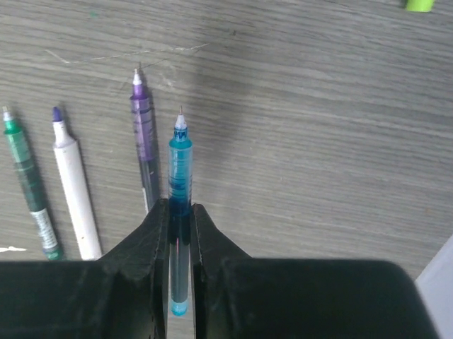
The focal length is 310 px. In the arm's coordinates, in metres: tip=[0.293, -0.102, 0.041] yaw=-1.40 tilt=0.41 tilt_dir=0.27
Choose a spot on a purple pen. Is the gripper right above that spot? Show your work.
Purple pen: at (147, 151)
Going straight down, the gripper lands at: (183, 179)
Error right in the image ≈ -0.019 m
Error up in the image ≈ 0.021 m
Image right, in the arm's axes = (cos(yaw), sin(yaw)) = (cos(-1.40), sin(-1.40)) = (0.170, -0.985)
Image up, in the arm's axes = (-sin(yaw), cos(yaw)) = (0.985, 0.170)
Move = error right * image right + error up * image up = -0.019 * (0.170, -0.985) + 0.021 * (0.985, 0.170) = (0.017, 0.022) m
New position = tip + move = (0.293, -0.102) + (0.017, 0.022) = (0.310, -0.080) m
Distance to move = sqrt(0.017^2 + 0.022^2) = 0.028 m
Lined up (within 0.02 m)? 0.028 >= 0.02, so no
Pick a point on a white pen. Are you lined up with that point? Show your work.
White pen: at (66, 148)
Going straight down, the gripper lands at: (183, 179)
Error right in the image ≈ -0.062 m
Error up in the image ≈ 0.022 m
Image right, in the arm's axes = (cos(yaw), sin(yaw)) = (cos(-1.40), sin(-1.40)) = (0.170, -0.985)
Image up, in the arm's axes = (-sin(yaw), cos(yaw)) = (0.985, 0.170)
Move = error right * image right + error up * image up = -0.062 * (0.170, -0.985) + 0.022 * (0.985, 0.170) = (0.011, 0.065) m
New position = tip + move = (0.293, -0.102) + (0.011, 0.065) = (0.304, -0.037) m
Distance to move = sqrt(0.011^2 + 0.065^2) = 0.066 m
Lined up (within 0.02 m)? 0.066 >= 0.02, so no
